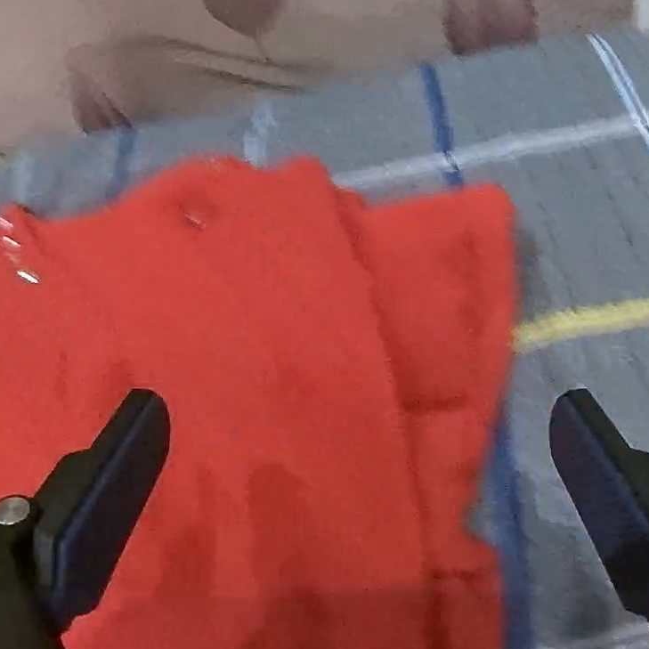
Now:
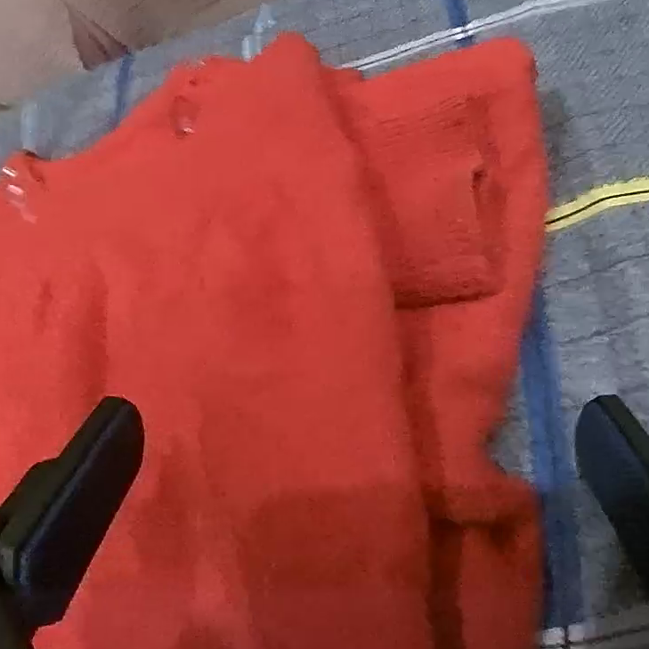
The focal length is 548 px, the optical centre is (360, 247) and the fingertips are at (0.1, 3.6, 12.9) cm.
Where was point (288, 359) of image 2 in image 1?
[304, 443]
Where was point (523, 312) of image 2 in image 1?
[491, 414]
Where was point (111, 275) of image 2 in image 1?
[118, 344]
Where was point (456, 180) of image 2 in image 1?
[443, 304]
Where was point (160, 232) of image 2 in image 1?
[172, 316]
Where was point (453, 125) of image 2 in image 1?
[443, 257]
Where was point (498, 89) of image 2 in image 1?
[481, 228]
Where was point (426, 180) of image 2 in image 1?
[419, 301]
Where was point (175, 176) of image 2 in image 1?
[189, 267]
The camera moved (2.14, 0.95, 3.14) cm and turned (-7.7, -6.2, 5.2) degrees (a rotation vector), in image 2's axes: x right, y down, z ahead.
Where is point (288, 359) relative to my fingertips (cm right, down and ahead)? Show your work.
Match in image 1: (304, 443)
Lens distortion: small
Without the rotation = (304, 443) rotated by (7.7, 6.2, -5.2) degrees = (378, 364)
Parallax in x = 378 - 288 = 90 px
Pixels from centre = 378 - 360 = 18 px
Depth = (focal length × move right - pixels from centre × move ahead) / parallax = (548 × 2.14 - 18 × 3.14) / 90 = (1172.72 - 56.52) / 90 = 1116.2 / 90 = 12.4 cm
Right of the camera = (x - centre x) × depth / focal length = (288 - 360) × 12.4 / 548 = -1.6 cm
Down from the camera = (y - centre y) × depth / focal length = (359 - 247) × 12.4 / 548 = 2.5 cm
Offset = (right, down, depth) - fingertips = (-1.6, 2.5, 12.4) - (0.1, 3.6, 12.9) = (-1.7, -1.1, -0.5) cm
Would the fingertips close on that exact spot? maybe
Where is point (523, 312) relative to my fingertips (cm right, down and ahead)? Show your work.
Match in image 1: (491, 414)
Lens distortion: too large to triangulate
Estimated depth ≈ 12.7 cm
Right of the camera ≈ 3.9 cm
Down from the camera ≈ 1.6 cm
Offset = (right, down, depth) - fingertips = (3.9, 1.6, 12.7) - (0.1, 3.6, 12.9) = (3.8, -2.0, -0.2) cm
Would the fingertips close on that exact spot? no
